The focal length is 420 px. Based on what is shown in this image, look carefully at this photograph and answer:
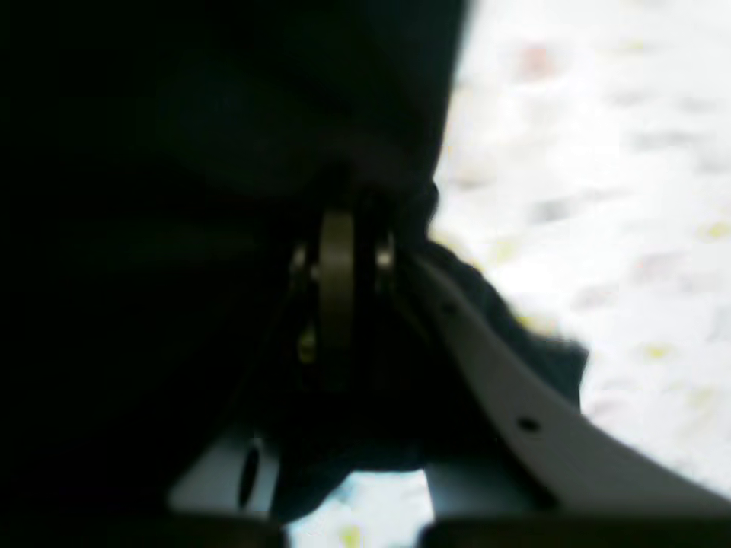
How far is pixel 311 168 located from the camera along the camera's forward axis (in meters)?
0.116

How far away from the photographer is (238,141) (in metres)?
0.111

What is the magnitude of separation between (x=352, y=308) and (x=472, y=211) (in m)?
0.062

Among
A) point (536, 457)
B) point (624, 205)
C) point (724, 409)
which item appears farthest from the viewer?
point (724, 409)

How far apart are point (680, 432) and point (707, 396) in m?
0.018

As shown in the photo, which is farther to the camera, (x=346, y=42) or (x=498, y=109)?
(x=498, y=109)

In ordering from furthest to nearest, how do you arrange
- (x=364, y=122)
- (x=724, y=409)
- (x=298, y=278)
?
(x=724, y=409) → (x=364, y=122) → (x=298, y=278)

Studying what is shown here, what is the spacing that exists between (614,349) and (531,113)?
0.094 meters

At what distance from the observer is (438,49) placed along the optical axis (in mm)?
115

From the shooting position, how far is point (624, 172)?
0.142 meters

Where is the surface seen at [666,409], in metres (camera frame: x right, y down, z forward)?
(0.122, 0.055, 0.172)

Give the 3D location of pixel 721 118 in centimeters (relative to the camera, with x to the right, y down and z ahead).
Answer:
(11.9, -5.2, 14.2)

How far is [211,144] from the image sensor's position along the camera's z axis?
110mm

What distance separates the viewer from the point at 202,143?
11.0 centimetres

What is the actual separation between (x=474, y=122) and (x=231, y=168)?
0.074m

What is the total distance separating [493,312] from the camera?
0.483ft

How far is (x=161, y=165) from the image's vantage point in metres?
0.110

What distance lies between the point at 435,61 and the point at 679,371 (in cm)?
15.2

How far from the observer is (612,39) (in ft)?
0.425

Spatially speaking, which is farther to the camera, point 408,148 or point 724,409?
point 724,409

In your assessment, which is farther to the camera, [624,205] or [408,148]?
[624,205]

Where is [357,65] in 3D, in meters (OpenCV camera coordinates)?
(-0.002, -0.055, 0.109)

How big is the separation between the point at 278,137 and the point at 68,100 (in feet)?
0.176
